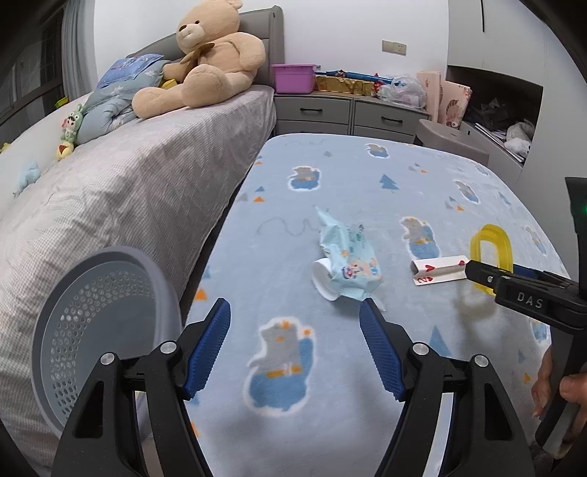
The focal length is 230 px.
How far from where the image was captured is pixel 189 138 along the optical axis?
1.822ft

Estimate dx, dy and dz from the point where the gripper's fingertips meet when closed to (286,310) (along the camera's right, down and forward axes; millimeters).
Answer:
(-8, 21, 76)

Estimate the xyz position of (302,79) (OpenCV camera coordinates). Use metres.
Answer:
(0.043, -0.960, 1.005)

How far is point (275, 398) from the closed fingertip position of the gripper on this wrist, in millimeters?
85

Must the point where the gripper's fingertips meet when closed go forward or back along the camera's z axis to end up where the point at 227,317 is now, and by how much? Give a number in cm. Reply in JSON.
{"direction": "back", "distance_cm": 1.9}

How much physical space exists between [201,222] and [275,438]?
26.70 inches

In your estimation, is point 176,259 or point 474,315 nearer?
point 474,315

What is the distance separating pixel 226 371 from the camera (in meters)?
0.165

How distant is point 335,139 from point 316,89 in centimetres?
102.2

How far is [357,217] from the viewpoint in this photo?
0.975 ft

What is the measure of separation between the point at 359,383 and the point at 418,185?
1.173ft

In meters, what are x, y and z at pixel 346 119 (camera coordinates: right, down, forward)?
(0.302, -0.764, 1.130)

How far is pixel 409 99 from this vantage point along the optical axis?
975 millimetres

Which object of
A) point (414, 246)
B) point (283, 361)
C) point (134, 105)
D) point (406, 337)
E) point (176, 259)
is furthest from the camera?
point (134, 105)

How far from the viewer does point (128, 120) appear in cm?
90.8

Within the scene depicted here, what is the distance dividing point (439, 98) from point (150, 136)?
4.553ft

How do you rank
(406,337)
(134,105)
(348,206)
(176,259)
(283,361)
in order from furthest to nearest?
1. (134,105)
2. (176,259)
3. (348,206)
4. (283,361)
5. (406,337)

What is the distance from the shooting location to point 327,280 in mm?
218

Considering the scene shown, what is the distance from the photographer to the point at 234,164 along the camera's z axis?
33.09 inches

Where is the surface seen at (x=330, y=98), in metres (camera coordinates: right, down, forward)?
(0.201, -0.861, 1.060)

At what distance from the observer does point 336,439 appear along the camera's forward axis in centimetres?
12.4

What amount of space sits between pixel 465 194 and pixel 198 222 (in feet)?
2.395

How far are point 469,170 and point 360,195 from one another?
0.405 metres

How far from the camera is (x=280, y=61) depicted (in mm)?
1152

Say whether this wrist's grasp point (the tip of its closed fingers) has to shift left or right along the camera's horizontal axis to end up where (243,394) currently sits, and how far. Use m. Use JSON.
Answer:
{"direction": "left", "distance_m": 0.041}

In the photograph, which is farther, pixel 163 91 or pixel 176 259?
pixel 163 91
